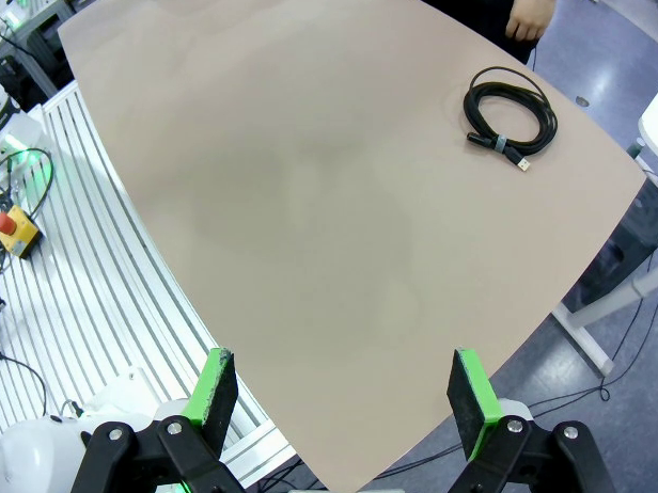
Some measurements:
<question>Which is farther out, the spot at pixel (208, 111) or the spot at pixel (275, 263)?
1: the spot at pixel (208, 111)
2: the spot at pixel (275, 263)</question>
<answer>1: the spot at pixel (208, 111)</answer>
<question>Checking: how far is the spot at pixel (48, 212) from my camera right now?
1: 6.0 in
2: 16.0 in
3: 26.2 in
4: 9.8 in</question>
<answer>3: 26.2 in</answer>
<question>Who's closer to the camera, the spot at pixel (610, 260) or the spot at pixel (286, 140)?
1: the spot at pixel (286, 140)
2: the spot at pixel (610, 260)</question>
<answer>1: the spot at pixel (286, 140)</answer>
<question>Tell me the distance from the camera to the spot at pixel (245, 458).
1: 18.6 in
2: 75.7 in
3: 37.5 in</question>
<answer>1: 18.6 in</answer>
<question>What's the z-distance of the spot at pixel (261, 456) from the camera?
1: 18.6 in
2: 39.7 in</question>
<answer>1: 18.6 in</answer>
<question>distance from the spot at pixel (261, 456) to the spot at pixel (48, 212)?
1: 25.4 in
2: 69.1 in
3: 41.9 in</question>
<answer>1: 25.4 in</answer>
<question>Estimate the real-world distance between the spot at pixel (275, 263) and the spot at pixel (245, 458).
1: 11.2 in
2: 23.7 in</question>
<answer>1: 11.2 in</answer>
